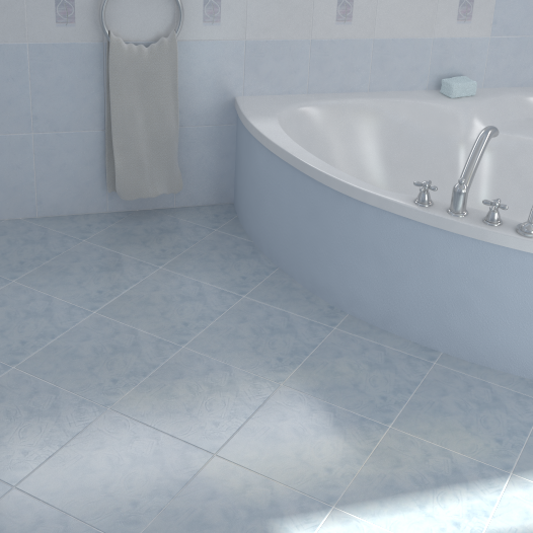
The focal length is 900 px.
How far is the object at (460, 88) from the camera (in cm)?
360.4
